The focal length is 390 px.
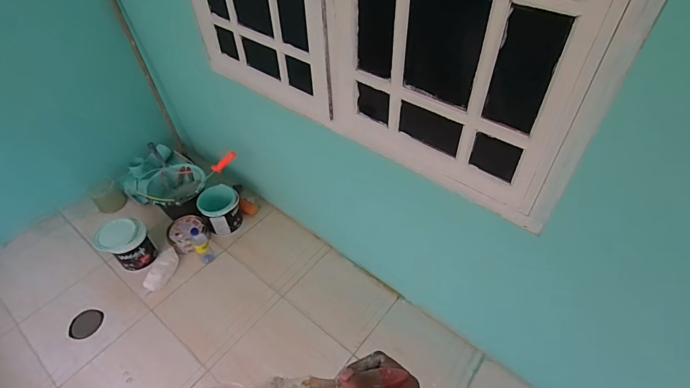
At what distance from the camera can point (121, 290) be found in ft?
5.645

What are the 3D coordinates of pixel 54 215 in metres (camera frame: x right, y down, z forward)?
(-1.540, 0.112, 2.046)

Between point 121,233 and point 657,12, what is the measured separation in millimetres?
1870

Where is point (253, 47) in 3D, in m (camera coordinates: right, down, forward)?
(-0.319, -0.509, 1.347)

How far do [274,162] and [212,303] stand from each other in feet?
2.341

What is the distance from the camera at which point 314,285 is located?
5.704 ft

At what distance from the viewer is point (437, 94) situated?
0.943 m

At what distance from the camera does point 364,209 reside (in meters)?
1.760

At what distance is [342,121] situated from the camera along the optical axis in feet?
4.040

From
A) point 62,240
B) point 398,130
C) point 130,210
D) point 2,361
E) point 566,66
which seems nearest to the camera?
point 566,66

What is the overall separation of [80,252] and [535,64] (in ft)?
6.603

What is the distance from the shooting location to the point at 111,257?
1806mm

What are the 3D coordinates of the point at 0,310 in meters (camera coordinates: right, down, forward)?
(-1.497, 0.506, 1.679)

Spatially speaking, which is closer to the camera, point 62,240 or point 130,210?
point 62,240

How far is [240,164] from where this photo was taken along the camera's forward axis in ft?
6.702

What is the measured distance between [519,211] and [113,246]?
1.609 meters

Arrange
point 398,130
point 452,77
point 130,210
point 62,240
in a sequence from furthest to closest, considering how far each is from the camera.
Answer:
point 130,210, point 62,240, point 398,130, point 452,77

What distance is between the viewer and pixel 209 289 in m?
1.717

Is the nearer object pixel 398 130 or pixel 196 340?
pixel 398 130

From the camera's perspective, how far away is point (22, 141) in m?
1.905

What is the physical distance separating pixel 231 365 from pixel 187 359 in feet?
0.578

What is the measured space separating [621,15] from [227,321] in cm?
158.9

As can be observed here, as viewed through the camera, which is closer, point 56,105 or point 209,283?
point 209,283
